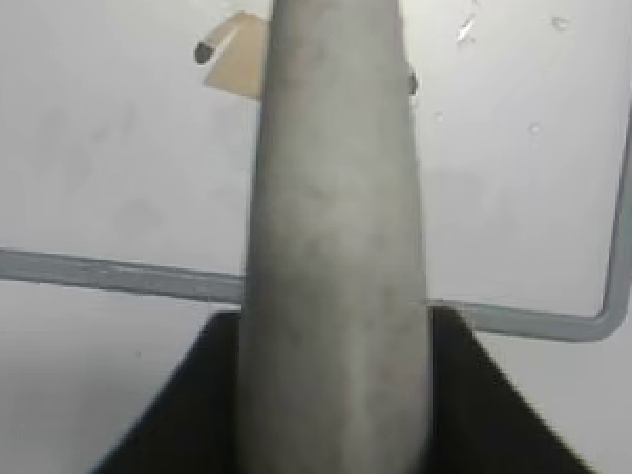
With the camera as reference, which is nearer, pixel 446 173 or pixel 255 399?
pixel 255 399

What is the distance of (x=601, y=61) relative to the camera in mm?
322

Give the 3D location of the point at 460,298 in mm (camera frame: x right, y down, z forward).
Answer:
(46, 20, 327)

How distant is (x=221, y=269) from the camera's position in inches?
12.58

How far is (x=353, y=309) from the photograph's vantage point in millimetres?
89

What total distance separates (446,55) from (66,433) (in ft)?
0.547

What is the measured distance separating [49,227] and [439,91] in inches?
4.99

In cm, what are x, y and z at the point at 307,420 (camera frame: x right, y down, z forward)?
(-0.1, 1.5, 8.7)

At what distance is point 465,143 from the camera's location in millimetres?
321

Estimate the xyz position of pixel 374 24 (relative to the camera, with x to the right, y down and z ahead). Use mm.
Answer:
(6, -21, 101)

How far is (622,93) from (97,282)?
0.572 feet

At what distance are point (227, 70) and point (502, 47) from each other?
0.283 feet

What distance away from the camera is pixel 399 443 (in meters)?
0.089

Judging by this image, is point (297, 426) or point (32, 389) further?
point (32, 389)

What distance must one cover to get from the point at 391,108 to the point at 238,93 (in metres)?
0.220

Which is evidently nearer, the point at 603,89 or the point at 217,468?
the point at 217,468

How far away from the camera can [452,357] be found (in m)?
0.104

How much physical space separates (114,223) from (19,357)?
5.1 cm

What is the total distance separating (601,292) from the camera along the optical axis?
330 millimetres

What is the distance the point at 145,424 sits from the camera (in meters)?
0.093

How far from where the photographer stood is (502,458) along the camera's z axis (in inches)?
3.40
